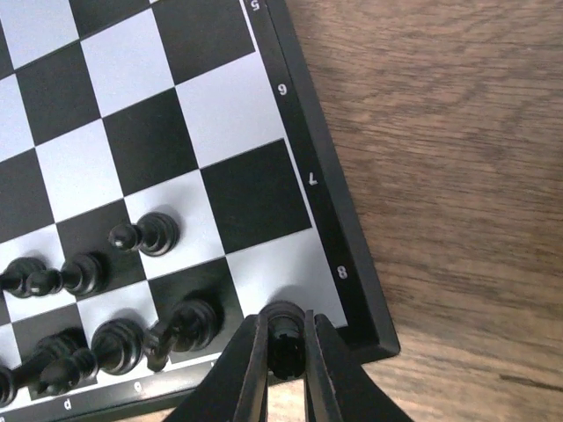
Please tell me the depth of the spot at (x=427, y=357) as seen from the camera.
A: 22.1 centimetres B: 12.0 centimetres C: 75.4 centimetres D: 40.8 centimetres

B

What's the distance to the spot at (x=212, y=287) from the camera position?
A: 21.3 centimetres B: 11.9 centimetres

B

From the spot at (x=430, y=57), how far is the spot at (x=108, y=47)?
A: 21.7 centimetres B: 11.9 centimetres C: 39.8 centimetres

B

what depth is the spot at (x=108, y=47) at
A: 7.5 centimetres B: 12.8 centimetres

B

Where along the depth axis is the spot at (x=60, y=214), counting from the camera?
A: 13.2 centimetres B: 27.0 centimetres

A

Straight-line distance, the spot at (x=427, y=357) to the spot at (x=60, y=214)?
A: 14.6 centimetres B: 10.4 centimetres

A

